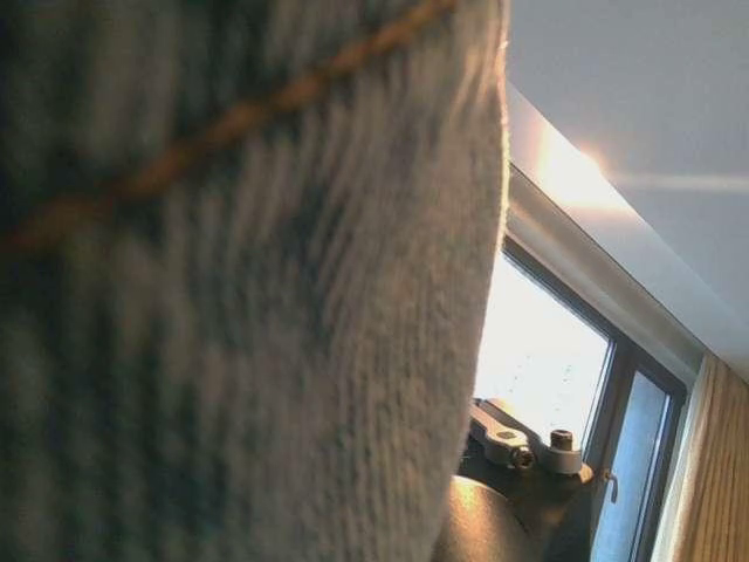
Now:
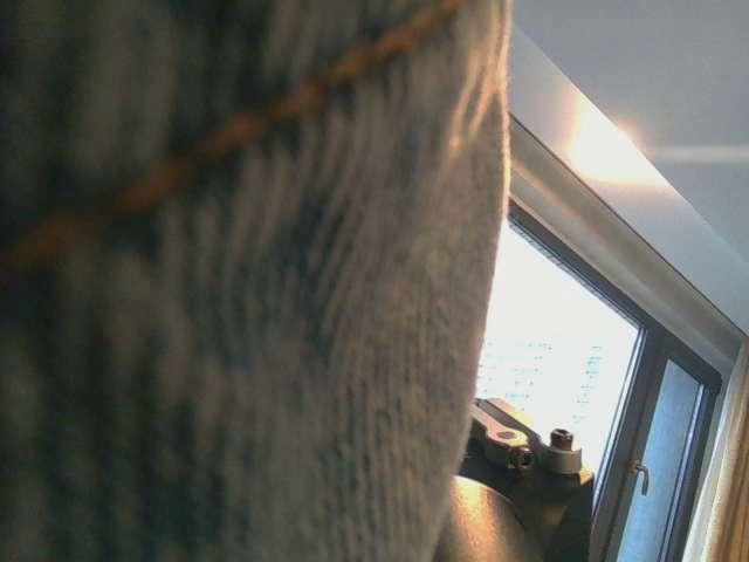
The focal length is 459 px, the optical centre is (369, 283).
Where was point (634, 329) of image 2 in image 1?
[604, 341]
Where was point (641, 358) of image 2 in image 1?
[611, 370]
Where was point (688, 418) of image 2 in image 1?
[656, 427]
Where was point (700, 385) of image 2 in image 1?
[666, 395]
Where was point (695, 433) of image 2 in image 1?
[662, 441]
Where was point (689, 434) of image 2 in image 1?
[657, 443]
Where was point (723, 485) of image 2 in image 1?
[687, 491]
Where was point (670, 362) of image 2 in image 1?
[637, 373]
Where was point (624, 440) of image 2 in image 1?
[595, 450]
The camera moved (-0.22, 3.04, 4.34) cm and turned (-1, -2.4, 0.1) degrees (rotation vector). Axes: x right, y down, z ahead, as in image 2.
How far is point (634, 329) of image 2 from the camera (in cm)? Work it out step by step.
In image 1: (604, 341)
Lens distortion: small
Without the rotation = (604, 341) rotated by (1, 2.4, -0.1) degrees = (628, 334)
Shift in x = 628 − 634 = -6 px, too small to triangulate
Depth ≈ 208.8 cm
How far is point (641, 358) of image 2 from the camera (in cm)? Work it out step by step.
In image 1: (611, 370)
Lens distortion: small
Without the rotation = (611, 370) rotated by (1, 2.4, -0.1) degrees = (635, 363)
Shift in x = 635 − 641 = -6 px, too small to triangulate
Depth ≈ 203.0 cm
